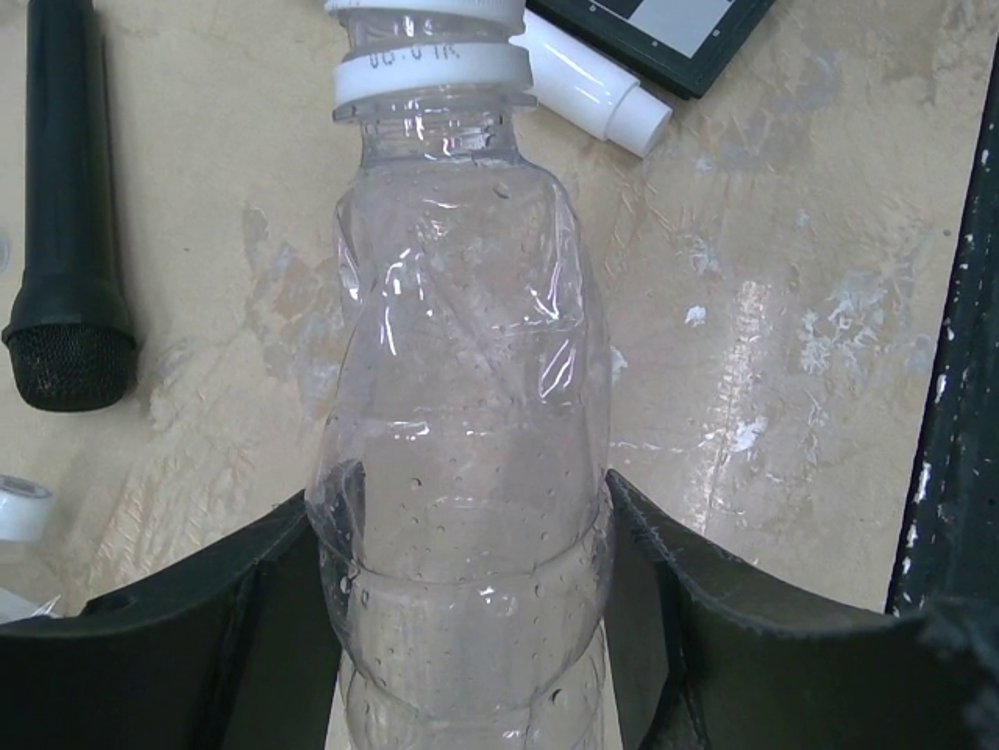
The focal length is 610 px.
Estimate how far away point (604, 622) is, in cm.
12.3
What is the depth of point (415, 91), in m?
0.083
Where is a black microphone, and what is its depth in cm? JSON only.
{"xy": [67, 336], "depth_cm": 25.7}
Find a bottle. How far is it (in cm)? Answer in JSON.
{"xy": [584, 86], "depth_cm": 27.9}
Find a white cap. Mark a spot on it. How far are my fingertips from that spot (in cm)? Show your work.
Where the fingertips would meet: at (475, 480), depth: about 14.8 cm
White cap: at (25, 500), depth: about 24.2 cm
Forward = object depth - fingertip depth = 24.2 - 14.8 = 9.4 cm
Right of the fingertips: about -18.7 cm
Down from the fingertips: about 2.4 cm
Straight-line distance = sqrt(forward^2 + right^2 + down^2) = sqrt(9.4^2 + (-18.7)^2 + 2.4^2) = 21.1 cm
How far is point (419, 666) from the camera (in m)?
0.091
